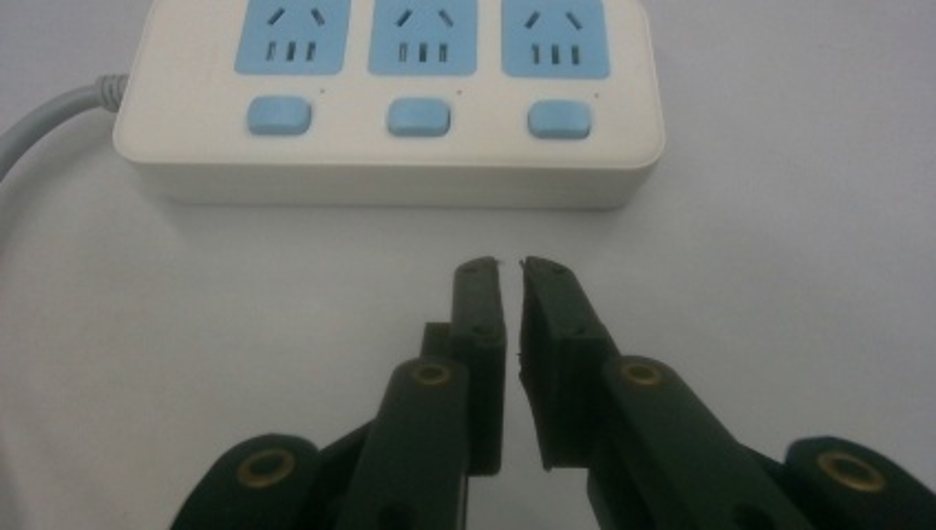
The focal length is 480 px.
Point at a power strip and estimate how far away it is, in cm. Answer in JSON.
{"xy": [314, 102], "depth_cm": 14.6}
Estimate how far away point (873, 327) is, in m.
0.155
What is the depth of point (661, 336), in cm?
15.3
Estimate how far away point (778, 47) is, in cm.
19.3
